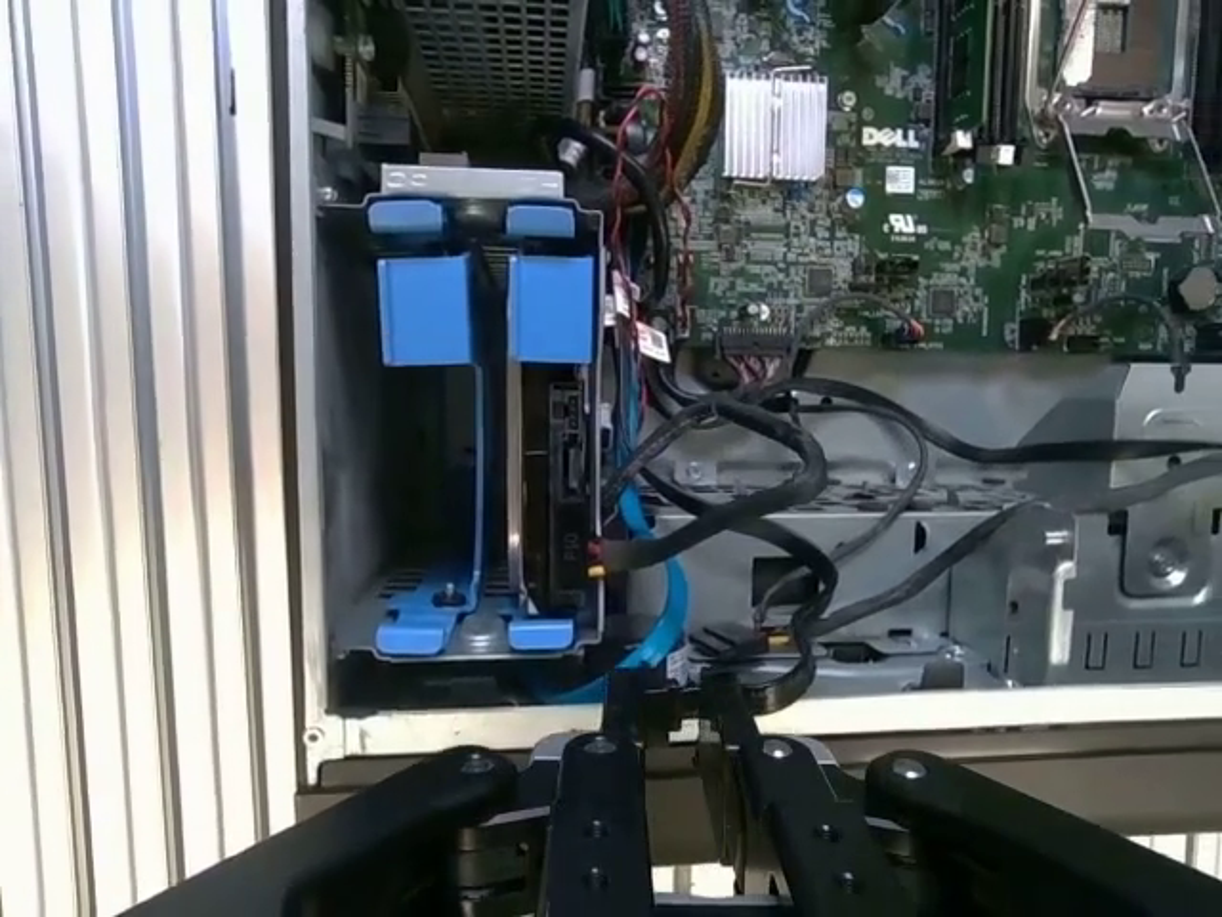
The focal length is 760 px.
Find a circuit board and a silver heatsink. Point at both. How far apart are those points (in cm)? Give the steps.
Circuit board: at (986, 247), depth ~ 33.8 cm
Silver heatsink: at (774, 134), depth ~ 31.6 cm
Offset across the image ~ 10.8 cm
Depth offset = 33.8 - 31.6 = 2.2 cm
Straight-line distance = sqrt(offset across the image**2 + depth offset**2) = sqrt(10.8**2 + 2.2**2) = 11.0 cm
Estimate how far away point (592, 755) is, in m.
0.11
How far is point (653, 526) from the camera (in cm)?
25.5
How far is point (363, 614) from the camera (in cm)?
20.3
